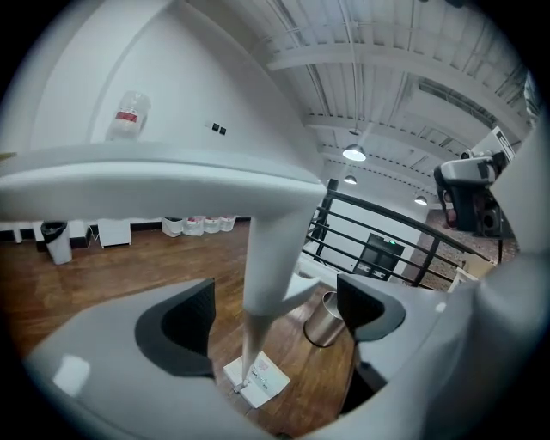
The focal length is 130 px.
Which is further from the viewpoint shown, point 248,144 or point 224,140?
point 248,144

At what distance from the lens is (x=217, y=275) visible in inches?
38.63

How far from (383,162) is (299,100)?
348.2 centimetres

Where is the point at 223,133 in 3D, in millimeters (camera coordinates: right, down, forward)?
(-693, -1121, 1507)

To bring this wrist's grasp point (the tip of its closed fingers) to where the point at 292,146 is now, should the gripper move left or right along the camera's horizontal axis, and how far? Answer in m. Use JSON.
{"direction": "right", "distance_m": 0.438}

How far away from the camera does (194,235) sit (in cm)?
143.8

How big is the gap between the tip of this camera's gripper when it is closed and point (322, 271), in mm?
1512

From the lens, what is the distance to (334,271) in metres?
1.42

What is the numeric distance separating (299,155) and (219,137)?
8.083ft

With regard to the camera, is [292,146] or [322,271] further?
[292,146]

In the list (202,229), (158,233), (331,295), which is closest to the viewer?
(331,295)

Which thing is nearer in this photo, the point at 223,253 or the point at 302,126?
the point at 223,253

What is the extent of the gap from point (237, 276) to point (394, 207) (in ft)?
21.52

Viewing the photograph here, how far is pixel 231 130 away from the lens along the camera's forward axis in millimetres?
1578

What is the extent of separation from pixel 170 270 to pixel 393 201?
7085 millimetres

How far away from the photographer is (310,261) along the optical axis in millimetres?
1553

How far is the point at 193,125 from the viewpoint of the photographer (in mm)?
1155

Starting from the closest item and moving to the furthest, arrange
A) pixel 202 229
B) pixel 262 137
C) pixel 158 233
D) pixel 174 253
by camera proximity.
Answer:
1. pixel 174 253
2. pixel 158 233
3. pixel 202 229
4. pixel 262 137

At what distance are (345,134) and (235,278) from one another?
435.5 centimetres

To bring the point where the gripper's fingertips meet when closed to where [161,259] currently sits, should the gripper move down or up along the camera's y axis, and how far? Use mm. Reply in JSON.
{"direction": "down", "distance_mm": 313}

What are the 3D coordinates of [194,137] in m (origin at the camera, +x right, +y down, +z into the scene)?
(-0.928, -0.929, 1.231)

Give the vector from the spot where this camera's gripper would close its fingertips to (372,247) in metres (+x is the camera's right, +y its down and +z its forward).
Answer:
(1.021, 0.276, 1.045)

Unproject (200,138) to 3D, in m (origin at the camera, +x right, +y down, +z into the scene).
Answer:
(-0.887, -0.939, 1.300)

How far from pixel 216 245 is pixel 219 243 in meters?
0.06

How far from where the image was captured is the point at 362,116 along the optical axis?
6.899 ft

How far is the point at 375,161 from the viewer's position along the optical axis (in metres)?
3.66

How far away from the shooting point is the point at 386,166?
11.387ft
